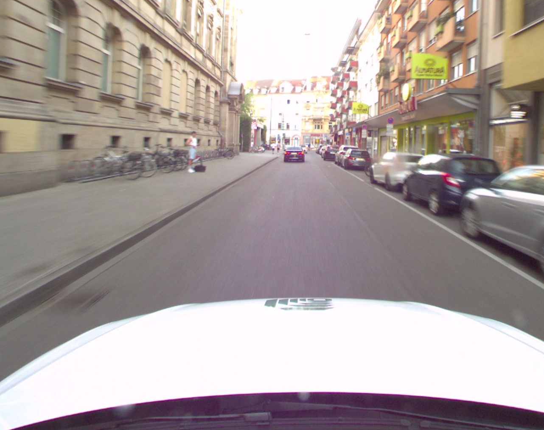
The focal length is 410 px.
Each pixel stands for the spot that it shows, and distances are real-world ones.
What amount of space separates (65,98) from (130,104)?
4877 millimetres

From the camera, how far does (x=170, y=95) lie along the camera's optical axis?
23303 mm

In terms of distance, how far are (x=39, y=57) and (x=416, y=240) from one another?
1016 cm

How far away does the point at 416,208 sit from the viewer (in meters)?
10.3

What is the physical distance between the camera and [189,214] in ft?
29.6

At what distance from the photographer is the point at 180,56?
23974mm

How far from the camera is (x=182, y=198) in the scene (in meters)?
10.6

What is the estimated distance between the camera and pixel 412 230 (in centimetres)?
754

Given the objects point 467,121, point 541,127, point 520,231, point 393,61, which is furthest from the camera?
point 393,61

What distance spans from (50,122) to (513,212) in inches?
426

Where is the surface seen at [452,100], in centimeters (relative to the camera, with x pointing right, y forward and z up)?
(822, 1769, 509)

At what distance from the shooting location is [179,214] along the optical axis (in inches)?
350

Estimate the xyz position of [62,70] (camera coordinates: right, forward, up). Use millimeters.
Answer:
(-6904, 13388, 4739)

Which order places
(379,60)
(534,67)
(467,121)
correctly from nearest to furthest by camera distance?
(534,67)
(467,121)
(379,60)

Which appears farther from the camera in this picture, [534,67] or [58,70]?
[58,70]

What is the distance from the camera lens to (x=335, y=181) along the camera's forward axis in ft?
56.6

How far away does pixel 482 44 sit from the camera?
16.5 m

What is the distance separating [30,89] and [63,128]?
7.67ft

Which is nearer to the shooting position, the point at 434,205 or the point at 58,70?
the point at 434,205

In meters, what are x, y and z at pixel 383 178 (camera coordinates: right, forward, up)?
(4.28, 15.46, 1.41)

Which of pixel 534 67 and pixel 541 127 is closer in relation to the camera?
pixel 534 67

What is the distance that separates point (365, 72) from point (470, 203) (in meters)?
47.7

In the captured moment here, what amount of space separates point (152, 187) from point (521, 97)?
14.4 m
